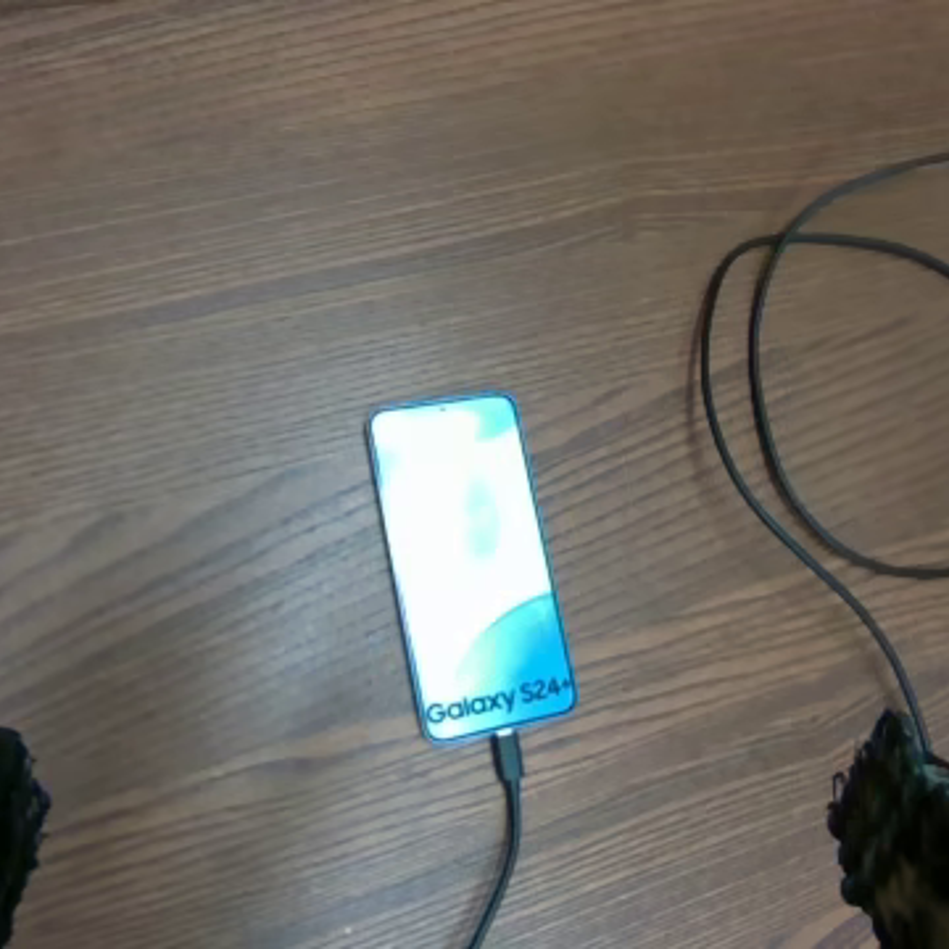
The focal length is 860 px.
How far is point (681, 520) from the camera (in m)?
0.445
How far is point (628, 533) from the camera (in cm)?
43.7
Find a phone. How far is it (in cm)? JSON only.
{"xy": [449, 460], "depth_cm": 41.3}
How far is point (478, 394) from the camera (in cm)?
42.9
